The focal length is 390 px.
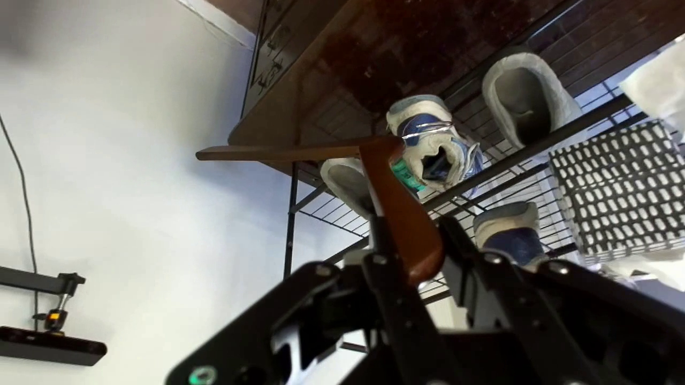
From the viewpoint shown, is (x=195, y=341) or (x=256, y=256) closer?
(x=195, y=341)

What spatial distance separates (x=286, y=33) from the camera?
2.843 feet

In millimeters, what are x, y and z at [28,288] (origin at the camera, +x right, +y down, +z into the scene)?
(-556, 163, 688)

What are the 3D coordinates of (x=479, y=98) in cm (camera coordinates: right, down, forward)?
(20.9, -15.1, 61.3)

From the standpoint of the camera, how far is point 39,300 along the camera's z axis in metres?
0.724

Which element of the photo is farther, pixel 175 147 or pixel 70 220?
pixel 175 147

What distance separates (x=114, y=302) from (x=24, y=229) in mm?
224

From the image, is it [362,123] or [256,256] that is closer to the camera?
[362,123]

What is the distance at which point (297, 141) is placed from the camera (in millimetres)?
909

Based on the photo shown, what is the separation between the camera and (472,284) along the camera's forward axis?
0.415 ft

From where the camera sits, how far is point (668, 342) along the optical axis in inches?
3.61

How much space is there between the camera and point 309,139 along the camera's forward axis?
0.906 metres

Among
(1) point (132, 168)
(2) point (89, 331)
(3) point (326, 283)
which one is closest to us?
(3) point (326, 283)

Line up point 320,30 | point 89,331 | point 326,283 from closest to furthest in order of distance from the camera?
point 326,283 < point 320,30 < point 89,331

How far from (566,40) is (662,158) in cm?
41.2

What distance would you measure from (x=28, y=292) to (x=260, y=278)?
518mm

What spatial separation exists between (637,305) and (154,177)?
1092mm

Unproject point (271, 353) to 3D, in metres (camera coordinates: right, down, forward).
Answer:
(-0.017, 0.036, 0.089)

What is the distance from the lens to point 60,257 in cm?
80.3

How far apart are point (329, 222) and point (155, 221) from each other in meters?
0.597

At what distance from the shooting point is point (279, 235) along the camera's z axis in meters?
1.229

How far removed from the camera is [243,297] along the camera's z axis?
3.436ft

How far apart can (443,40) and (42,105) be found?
0.907 metres
